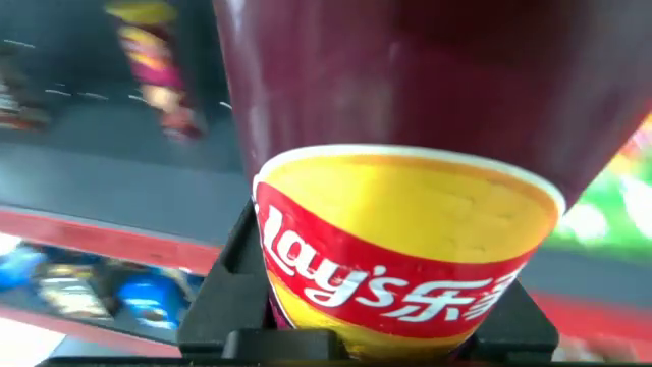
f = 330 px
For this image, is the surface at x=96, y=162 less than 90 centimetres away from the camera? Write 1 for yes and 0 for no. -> 1
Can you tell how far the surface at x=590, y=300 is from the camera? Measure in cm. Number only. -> 32.6
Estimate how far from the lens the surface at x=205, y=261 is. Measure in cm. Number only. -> 40.9
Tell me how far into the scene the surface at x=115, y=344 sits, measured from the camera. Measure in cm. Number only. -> 81.2
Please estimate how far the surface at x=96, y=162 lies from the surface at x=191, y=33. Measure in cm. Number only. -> 25.3
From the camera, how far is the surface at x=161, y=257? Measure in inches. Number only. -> 16.9
